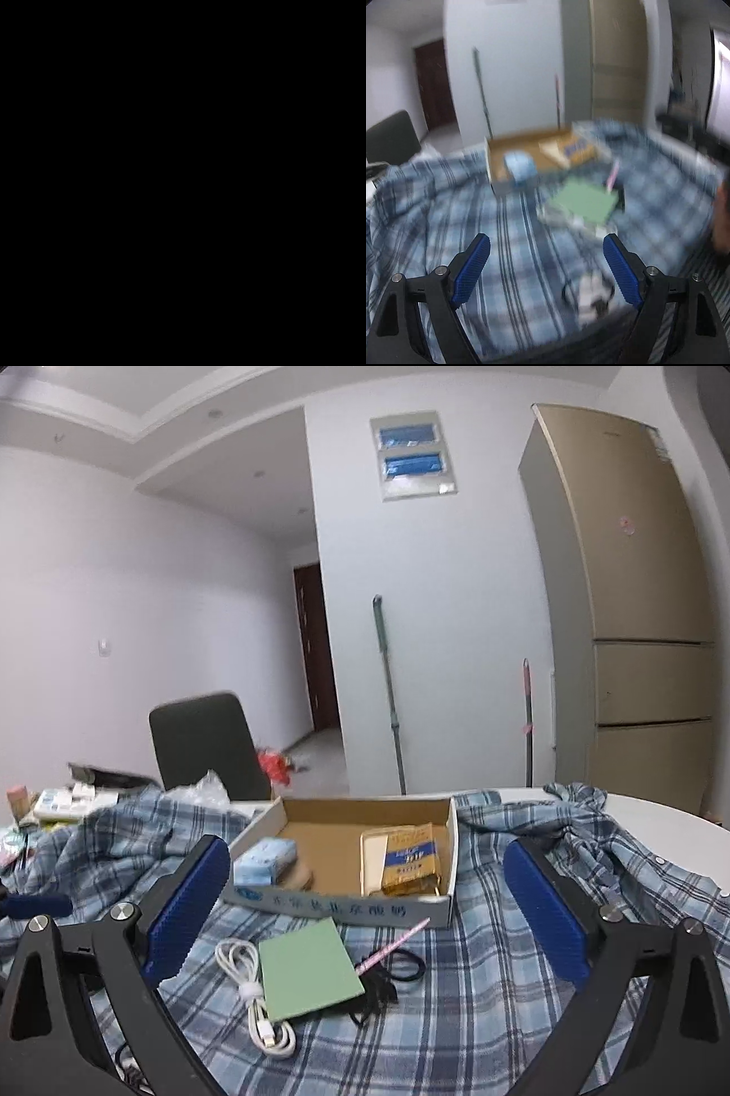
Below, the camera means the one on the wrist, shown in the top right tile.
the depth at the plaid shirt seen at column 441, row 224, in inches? 9.6 in.
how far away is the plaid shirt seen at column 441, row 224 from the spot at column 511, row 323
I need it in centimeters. Just about 19.7 cm.
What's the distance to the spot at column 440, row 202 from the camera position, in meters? Estimated at 0.279 m.
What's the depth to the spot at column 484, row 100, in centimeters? Depth: 121.3 cm.
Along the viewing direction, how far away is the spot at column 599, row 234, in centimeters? Its depth is about 21.7 cm.
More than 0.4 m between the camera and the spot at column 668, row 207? no
